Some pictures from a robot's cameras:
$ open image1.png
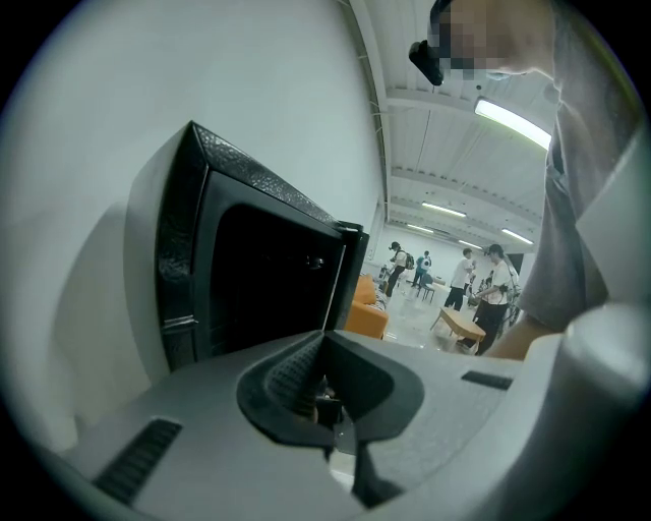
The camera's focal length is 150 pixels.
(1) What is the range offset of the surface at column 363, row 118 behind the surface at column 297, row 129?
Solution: 2.0 feet.
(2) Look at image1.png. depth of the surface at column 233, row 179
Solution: 0.3 feet.
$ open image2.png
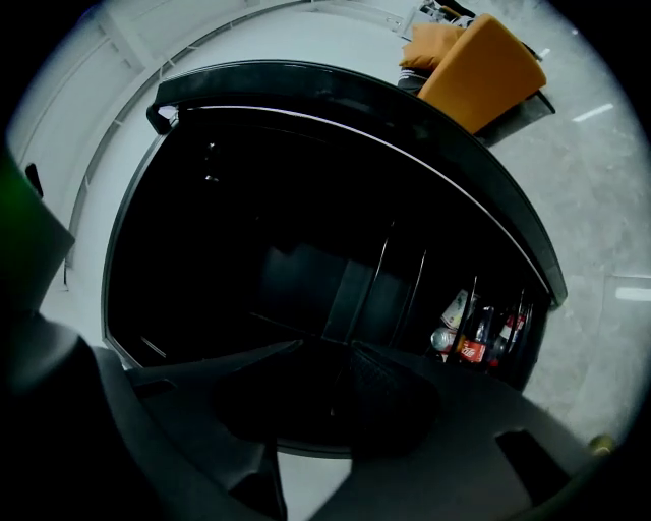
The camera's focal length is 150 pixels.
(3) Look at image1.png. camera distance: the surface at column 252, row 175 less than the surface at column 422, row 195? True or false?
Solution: True.
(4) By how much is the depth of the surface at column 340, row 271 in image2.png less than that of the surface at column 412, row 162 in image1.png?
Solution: 6.1 feet.
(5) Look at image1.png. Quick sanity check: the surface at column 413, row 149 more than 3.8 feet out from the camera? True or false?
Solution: True.
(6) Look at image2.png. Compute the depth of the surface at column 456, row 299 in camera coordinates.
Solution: 1.2 feet.
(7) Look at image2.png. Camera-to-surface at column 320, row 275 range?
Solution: 1.4 feet.
